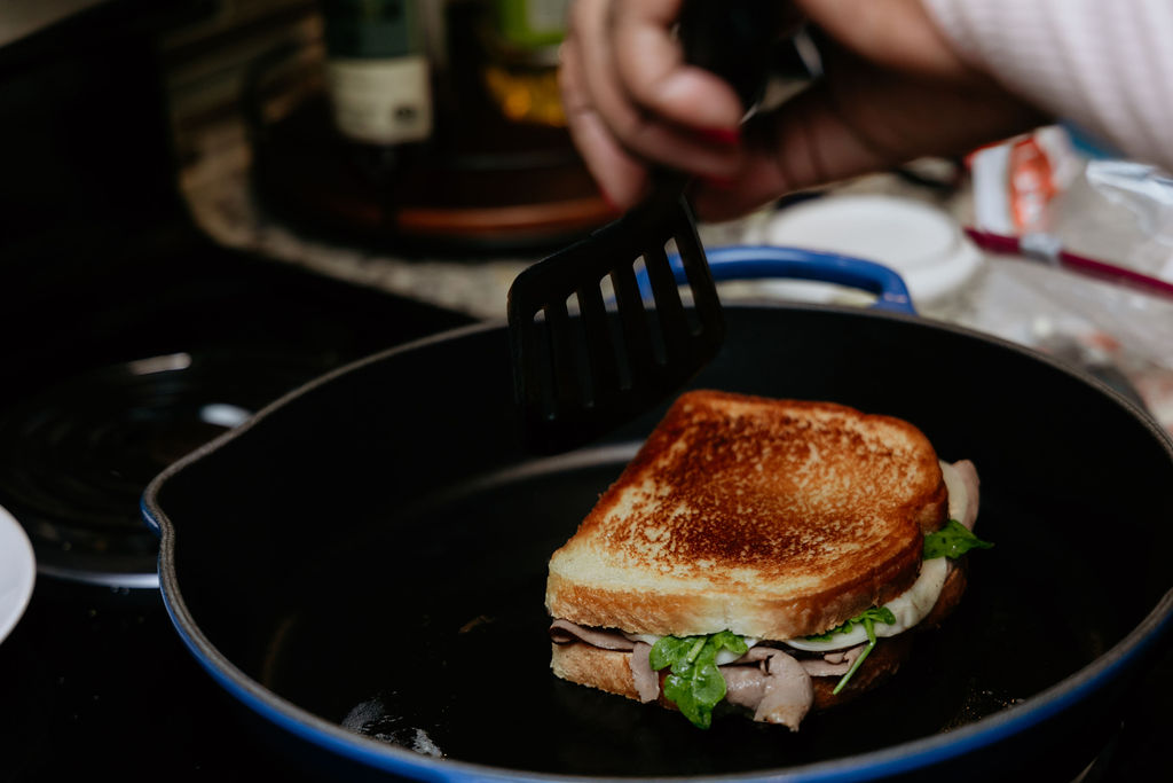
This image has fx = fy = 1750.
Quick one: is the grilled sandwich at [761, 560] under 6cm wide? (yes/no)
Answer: No.
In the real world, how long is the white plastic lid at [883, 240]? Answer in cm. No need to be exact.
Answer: Approximately 10cm.
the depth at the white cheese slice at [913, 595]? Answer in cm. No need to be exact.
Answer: Approximately 55cm.
